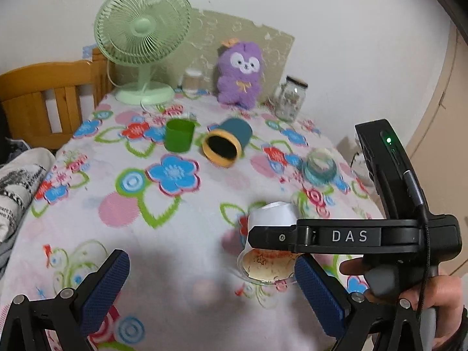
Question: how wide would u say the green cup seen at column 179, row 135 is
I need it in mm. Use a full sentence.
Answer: The estimated width of the green cup seen at column 179, row 135 is 48 mm.

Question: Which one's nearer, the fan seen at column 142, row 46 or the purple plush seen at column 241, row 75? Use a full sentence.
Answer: Of the fan seen at column 142, row 46 and the purple plush seen at column 241, row 75, the one in front from the camera's view is the fan.

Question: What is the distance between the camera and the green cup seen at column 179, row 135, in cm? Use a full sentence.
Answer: The green cup seen at column 179, row 135 has a depth from the camera of 32.0 cm.

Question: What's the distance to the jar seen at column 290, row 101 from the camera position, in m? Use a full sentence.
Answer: The depth of the jar seen at column 290, row 101 is 0.528 m.

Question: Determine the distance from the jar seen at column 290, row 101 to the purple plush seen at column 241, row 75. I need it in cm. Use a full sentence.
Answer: A straight line from the jar seen at column 290, row 101 to the purple plush seen at column 241, row 75 would be 16.7 cm long.

